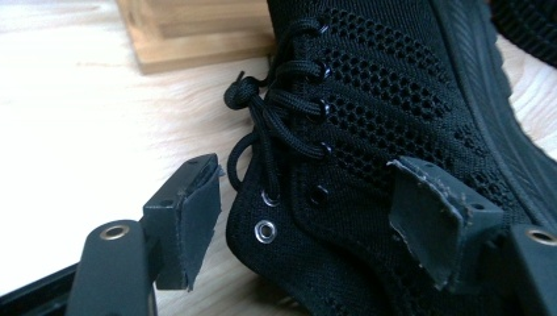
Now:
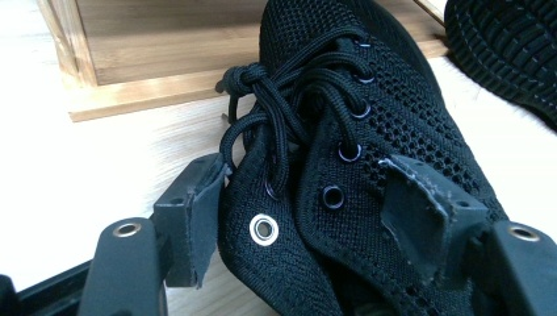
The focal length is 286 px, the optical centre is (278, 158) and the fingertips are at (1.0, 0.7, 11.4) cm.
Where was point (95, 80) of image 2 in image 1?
[160, 34]
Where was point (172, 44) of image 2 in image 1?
[226, 3]
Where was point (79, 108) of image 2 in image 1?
[148, 59]
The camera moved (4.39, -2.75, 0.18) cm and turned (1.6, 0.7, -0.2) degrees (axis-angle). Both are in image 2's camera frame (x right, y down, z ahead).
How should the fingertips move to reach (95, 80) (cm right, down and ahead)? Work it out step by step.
In image 1: (160, 34)
Lens distortion: small
With the camera's turn undone = (160, 34) rotated by (-1.6, -0.7, 0.2) degrees = (158, 42)
Shift in x = 158 − 95 = 63 px
Pixels from centre = 158 − 278 = -120 px
Depth = (focal length × move right − pixels from centre × move ahead) / shift = (286 × 4.39 − (-120) × 0.18) / 63 = (1255.54 − (-21.6)) / 63 = 1277.14 / 63 = 20.3 cm
Right of the camera ≈ -13.2 cm
Down from the camera ≈ -5.5 cm
Offset = (right, down, depth) − fingertips = (-13.2, -5.5, 20.3) − (1.0, 0.7, 11.4) = (-14.2, -6.2, 8.9) cm
Would the fingertips close on that exact spot? no
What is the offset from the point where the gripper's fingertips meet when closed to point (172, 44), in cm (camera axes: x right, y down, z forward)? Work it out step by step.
In image 1: (226, 3)
Lens distortion: small
With the camera's turn undone = (226, 3) rotated by (-1.6, -0.7, 0.2) degrees = (224, 13)
Shift in x = 224 − 172 = 52 px
Pixels from centre = 224 − 278 = -54 px
Depth = (focal length × move right − pixels from centre × move ahead) / shift = (286 × 4.39 − (-54) × 0.18) / 52 = (1255.54 − (-9.72)) / 52 = 1265.26 / 52 = 24.3 cm
Right of the camera = (x − centre x) × depth / focal length = (172 − 278) × 24.3 / 286 = -9.0 cm
Down from the camera = (y − centre y) × depth / focal length = (44 − 158) × 24.3 / 286 = -9.7 cm
Offset = (right, down, depth) − fingertips = (-9.0, -9.7, 24.3) − (1.0, 0.7, 11.4) = (-10.0, -10.4, 12.9) cm
Would the fingertips close on that exact spot? no
